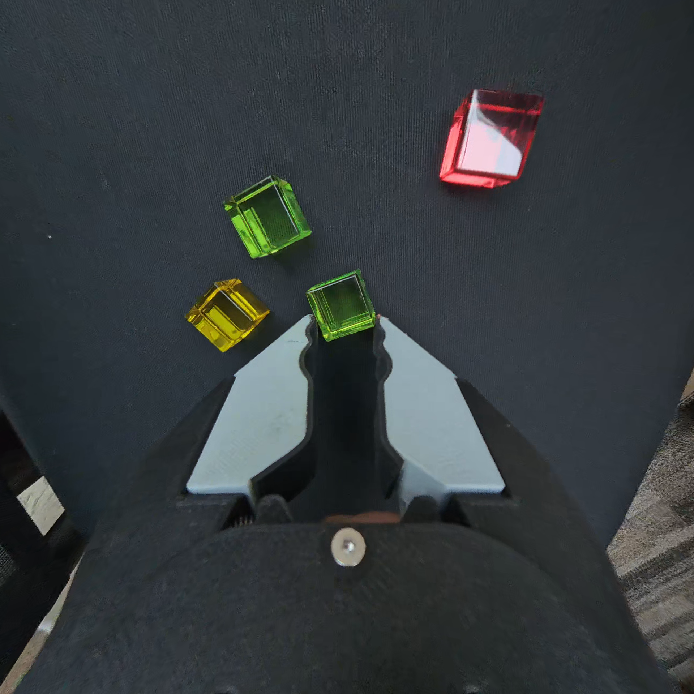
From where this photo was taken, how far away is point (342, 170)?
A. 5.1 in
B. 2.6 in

A. 5.1 in

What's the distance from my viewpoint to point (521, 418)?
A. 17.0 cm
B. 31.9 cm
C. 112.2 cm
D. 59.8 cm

A. 17.0 cm

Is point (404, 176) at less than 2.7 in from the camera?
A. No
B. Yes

A. No

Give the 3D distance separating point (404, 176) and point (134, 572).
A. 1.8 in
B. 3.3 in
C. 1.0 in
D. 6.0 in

D. 6.0 in

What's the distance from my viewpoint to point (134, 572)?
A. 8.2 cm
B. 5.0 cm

B. 5.0 cm

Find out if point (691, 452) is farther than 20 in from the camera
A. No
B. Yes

B. Yes

